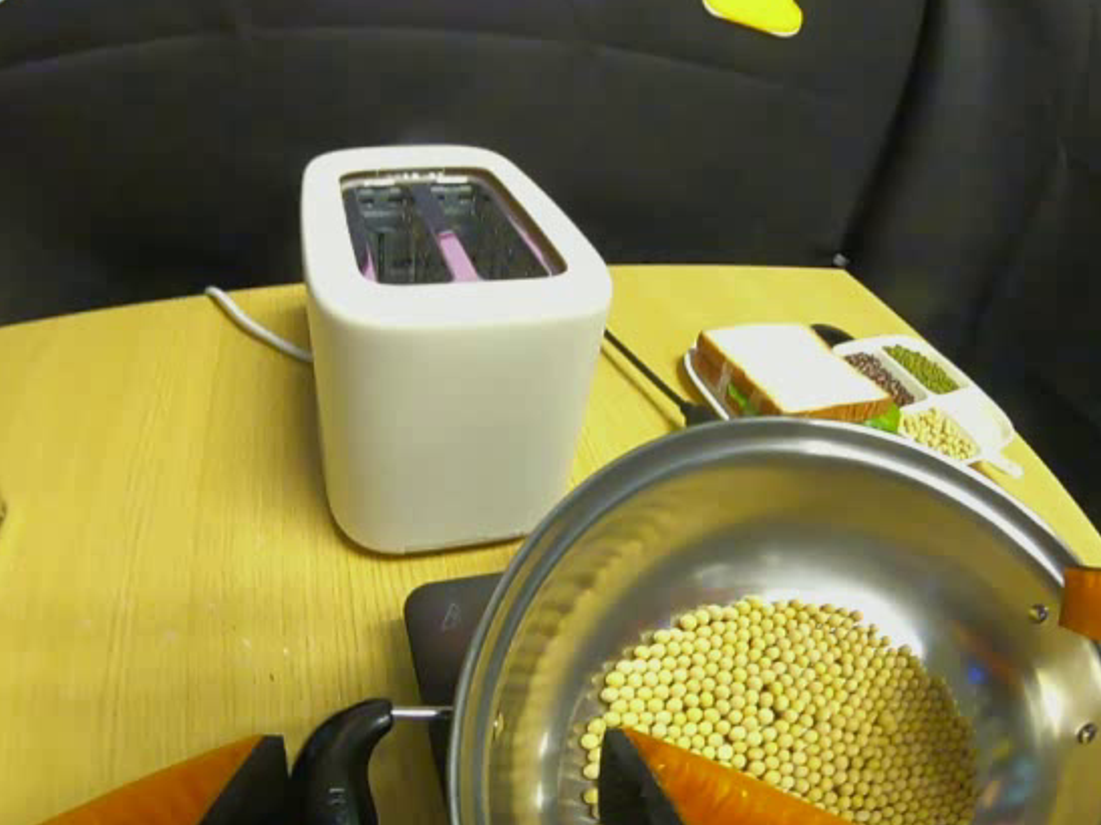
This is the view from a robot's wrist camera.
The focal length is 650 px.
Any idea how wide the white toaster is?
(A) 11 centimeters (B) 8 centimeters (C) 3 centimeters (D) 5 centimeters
A
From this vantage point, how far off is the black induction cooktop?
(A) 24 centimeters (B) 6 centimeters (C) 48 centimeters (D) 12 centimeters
A
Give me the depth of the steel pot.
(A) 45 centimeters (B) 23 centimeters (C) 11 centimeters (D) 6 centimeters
B
